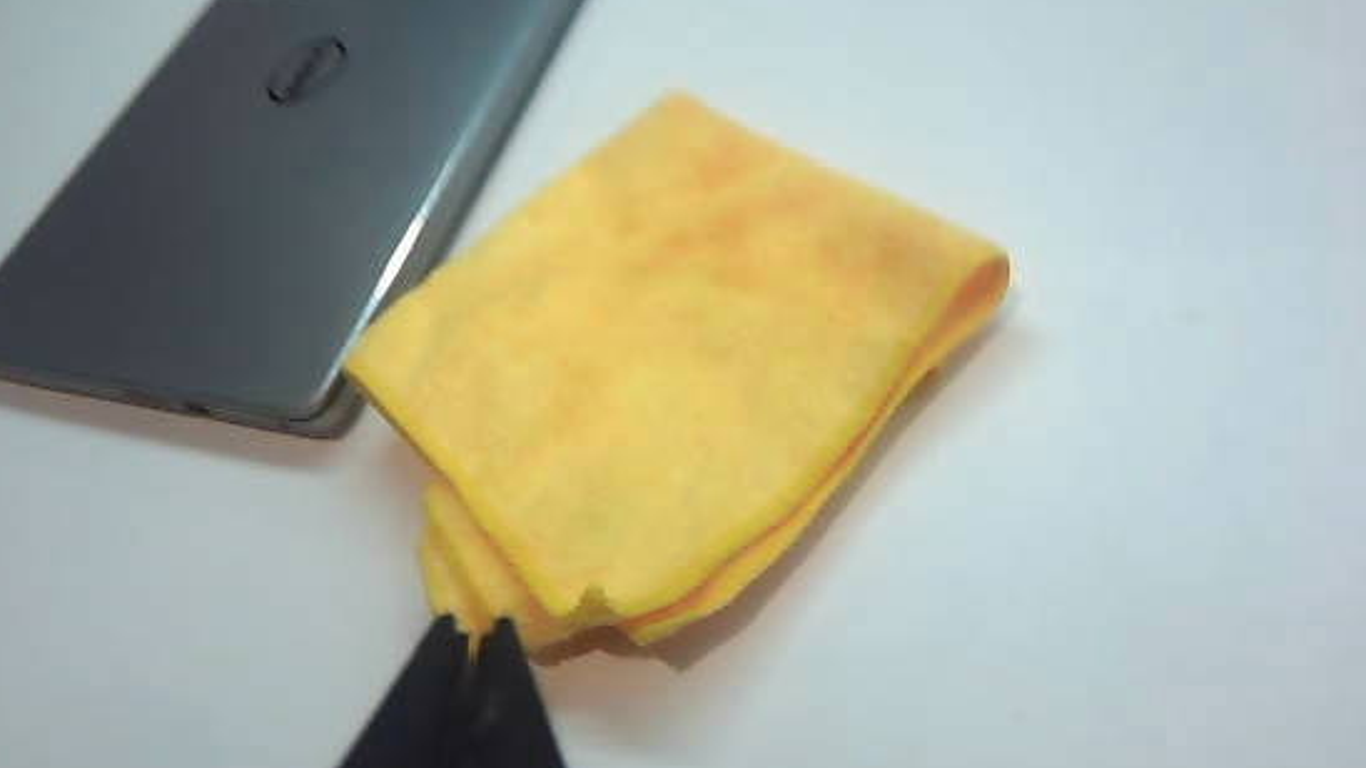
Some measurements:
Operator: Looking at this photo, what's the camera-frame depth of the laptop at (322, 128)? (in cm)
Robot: Looks like 47.3 centimeters.
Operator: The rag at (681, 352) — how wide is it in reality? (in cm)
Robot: Roughly 16.6 centimeters.
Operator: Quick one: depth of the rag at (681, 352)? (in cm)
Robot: Roughly 32.4 centimeters.
